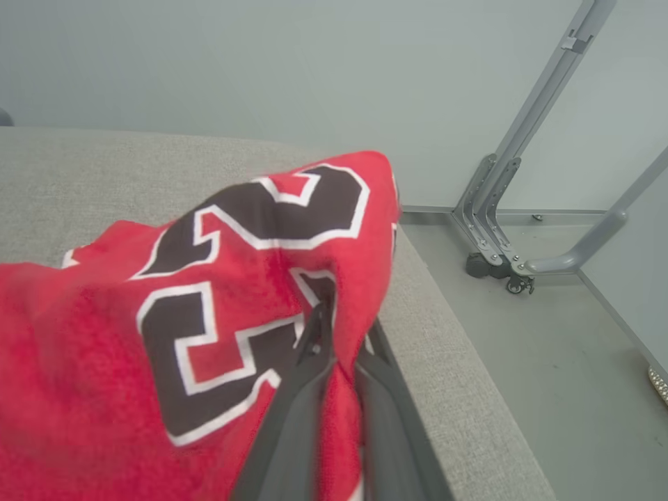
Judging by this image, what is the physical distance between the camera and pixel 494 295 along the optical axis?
0.83 meters

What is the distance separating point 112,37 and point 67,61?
77 millimetres

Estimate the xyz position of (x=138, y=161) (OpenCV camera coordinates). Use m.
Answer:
(-0.154, -0.070, 0.274)

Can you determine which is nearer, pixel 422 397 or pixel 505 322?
pixel 422 397

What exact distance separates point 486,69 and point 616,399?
0.73 m

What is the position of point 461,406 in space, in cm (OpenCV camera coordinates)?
(7.8, 9.5, 20.0)

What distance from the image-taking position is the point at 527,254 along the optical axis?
100.5cm

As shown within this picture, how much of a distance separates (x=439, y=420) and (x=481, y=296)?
69.2cm

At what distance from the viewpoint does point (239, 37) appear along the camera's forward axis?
54.4cm

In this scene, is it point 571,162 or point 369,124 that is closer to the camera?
point 369,124

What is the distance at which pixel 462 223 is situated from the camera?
0.91 metres

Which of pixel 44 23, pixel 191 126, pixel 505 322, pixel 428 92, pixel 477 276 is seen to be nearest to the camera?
pixel 44 23

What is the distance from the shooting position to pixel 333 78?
2.032 ft

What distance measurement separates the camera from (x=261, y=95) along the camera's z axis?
61.0 cm

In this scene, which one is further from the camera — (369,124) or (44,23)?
(369,124)

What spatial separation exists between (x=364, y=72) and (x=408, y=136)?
16.7 cm

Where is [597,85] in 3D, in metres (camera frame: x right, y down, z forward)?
(0.577, -0.363, 0.755)

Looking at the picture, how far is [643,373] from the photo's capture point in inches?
29.59

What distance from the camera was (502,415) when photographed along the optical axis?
0.20 m

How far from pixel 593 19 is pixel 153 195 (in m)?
0.83

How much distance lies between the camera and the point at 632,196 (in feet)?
2.20

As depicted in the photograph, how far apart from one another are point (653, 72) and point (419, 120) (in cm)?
56.4

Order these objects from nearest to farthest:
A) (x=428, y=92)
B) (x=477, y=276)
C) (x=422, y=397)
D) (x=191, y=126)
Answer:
(x=422, y=397) → (x=191, y=126) → (x=428, y=92) → (x=477, y=276)
